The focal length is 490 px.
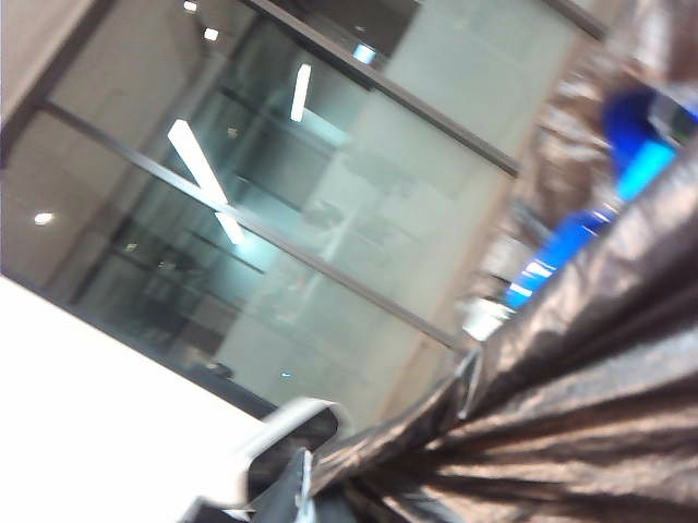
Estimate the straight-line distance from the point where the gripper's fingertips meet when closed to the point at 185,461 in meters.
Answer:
0.91

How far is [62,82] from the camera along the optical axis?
8.117 ft

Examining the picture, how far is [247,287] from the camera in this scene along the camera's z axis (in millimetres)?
2886

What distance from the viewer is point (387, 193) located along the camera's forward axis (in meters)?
2.74

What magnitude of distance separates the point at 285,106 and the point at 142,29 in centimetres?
85.8

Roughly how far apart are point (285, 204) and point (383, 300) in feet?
2.72

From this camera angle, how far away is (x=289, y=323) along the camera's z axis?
8.623 ft

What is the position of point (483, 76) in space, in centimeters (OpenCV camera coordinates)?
(73.4, -105.0, 285.0)

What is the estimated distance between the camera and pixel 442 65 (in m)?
2.82

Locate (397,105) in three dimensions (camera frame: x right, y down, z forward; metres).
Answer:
(0.236, -0.868, 2.781)

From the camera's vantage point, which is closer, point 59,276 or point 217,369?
point 217,369

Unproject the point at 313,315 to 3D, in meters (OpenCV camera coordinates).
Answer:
(-0.223, 0.297, 2.647)

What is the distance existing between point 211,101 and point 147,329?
1.43 m

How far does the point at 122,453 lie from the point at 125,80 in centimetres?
247.3

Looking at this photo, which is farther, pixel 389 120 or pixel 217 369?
pixel 389 120

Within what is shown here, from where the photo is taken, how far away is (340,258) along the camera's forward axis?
268.7cm

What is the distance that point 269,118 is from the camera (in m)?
2.98

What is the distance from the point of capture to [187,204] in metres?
2.99

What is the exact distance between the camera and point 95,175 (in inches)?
112.83

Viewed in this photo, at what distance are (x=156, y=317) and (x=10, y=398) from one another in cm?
224.5

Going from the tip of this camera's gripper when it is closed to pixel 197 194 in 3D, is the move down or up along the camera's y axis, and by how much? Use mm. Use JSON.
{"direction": "up", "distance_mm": 397}

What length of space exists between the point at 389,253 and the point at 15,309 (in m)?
2.01

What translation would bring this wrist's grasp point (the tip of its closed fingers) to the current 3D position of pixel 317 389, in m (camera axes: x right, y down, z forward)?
(-0.189, 0.647, 2.523)

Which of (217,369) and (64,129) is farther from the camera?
(64,129)

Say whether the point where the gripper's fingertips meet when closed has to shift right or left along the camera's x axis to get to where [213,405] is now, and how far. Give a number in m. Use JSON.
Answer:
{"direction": "left", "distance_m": 0.254}
